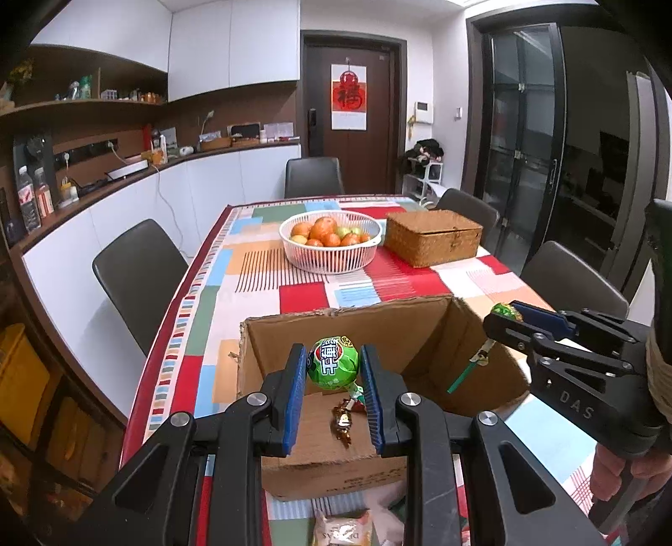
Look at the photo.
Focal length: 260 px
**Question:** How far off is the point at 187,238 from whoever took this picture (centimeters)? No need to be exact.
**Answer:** 165

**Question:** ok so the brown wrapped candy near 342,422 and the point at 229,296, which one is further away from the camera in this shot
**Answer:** point at 229,296

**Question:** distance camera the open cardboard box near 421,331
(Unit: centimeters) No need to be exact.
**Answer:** 29

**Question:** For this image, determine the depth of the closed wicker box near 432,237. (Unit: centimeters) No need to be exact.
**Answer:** 58

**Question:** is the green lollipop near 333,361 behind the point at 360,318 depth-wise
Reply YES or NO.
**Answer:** NO.

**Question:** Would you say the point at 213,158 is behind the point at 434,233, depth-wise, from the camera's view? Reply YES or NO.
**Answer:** YES.

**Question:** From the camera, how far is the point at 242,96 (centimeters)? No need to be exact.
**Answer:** 160

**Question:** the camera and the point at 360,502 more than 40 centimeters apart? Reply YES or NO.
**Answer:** NO.

